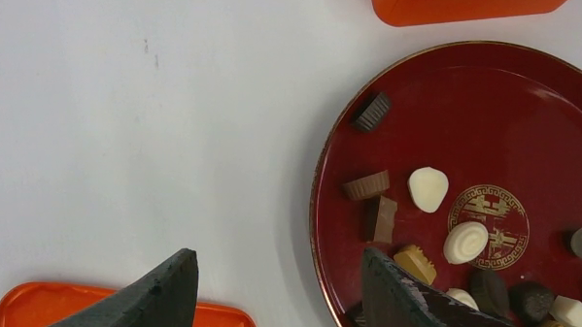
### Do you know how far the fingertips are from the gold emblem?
25 cm.

